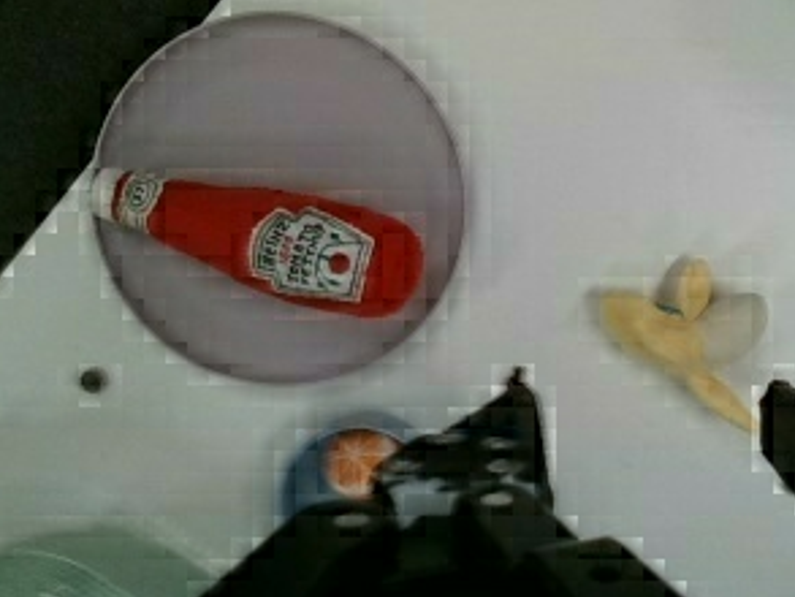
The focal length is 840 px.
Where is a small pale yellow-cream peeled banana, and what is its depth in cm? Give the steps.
Location: (679, 329)
Edge pixels: (664, 372), (719, 291)
Size in pixels = √((719 − 664)² + (372 − 291)²) = 98 px
Physical size ≈ 6.8 cm
Depth = focal length × physical size ÷ size in pixels = 840 × 6.8 ÷ 98 = 58.3 cm
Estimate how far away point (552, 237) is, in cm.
58.1
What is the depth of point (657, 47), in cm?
58.8
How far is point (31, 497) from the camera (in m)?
0.566
